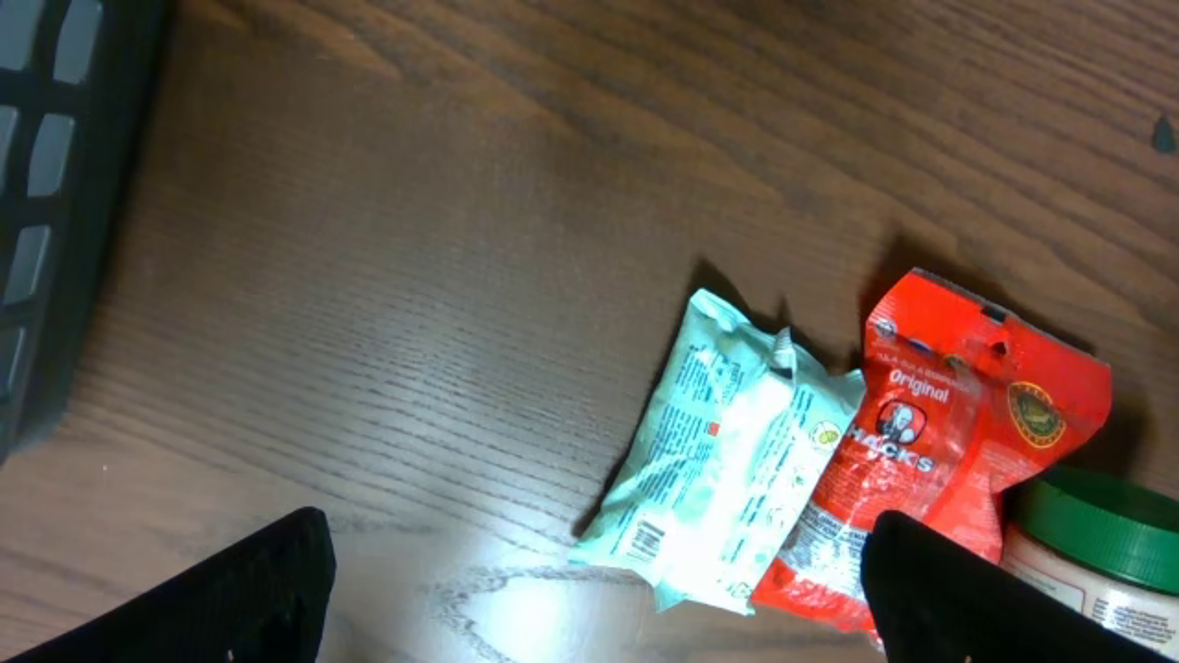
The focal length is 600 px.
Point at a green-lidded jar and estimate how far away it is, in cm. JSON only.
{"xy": [1091, 544], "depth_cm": 22.7}
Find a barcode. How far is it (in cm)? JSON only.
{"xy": [649, 535], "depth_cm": 25.1}
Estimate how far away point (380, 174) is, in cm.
24.0
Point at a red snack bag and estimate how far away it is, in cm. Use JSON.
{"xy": [988, 398], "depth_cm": 23.6}
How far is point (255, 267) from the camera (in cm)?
24.5
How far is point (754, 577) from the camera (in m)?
0.250
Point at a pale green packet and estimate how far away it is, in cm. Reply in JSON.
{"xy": [747, 417], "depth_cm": 23.7}
